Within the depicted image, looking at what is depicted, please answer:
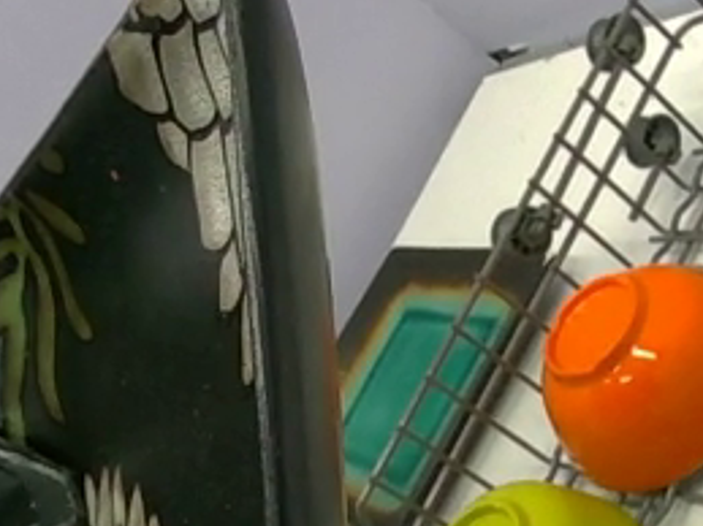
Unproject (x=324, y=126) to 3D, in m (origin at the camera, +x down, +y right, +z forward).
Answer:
(-0.114, -0.024, 0.932)

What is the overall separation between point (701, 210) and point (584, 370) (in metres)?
0.15

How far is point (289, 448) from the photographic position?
0.394 feet

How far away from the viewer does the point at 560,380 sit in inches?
19.26

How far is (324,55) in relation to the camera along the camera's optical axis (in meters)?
0.93

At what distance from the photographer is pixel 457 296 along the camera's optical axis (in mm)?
719

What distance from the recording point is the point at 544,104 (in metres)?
0.81

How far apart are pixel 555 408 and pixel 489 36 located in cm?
53.6

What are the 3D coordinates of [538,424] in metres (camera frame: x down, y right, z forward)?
(0.090, 0.103, 0.588)

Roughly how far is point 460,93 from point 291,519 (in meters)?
0.90

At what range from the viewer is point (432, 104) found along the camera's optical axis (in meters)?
0.98

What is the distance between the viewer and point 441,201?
863mm

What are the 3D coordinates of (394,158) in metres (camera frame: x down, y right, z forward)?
(-0.090, 0.038, 0.962)

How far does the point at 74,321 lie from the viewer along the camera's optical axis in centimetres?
22.3

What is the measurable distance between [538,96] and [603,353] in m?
0.39

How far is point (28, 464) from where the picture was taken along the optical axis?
23.8 cm
